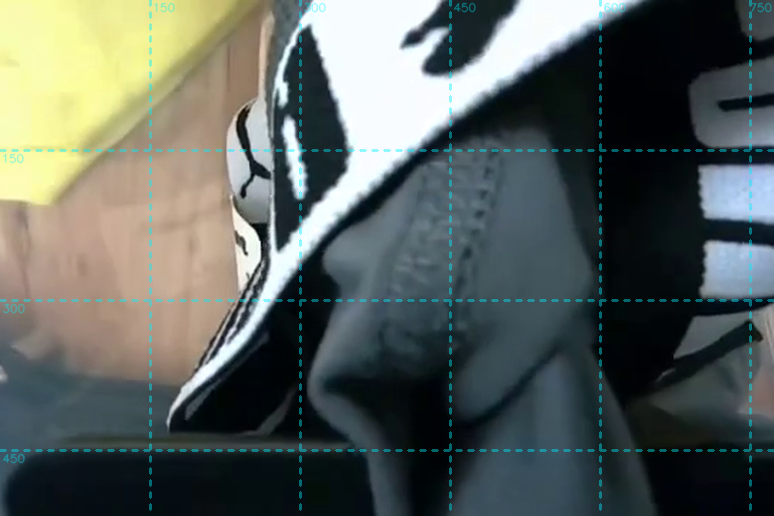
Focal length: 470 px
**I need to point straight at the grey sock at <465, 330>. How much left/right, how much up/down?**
left 0.2 in, up 1.0 in

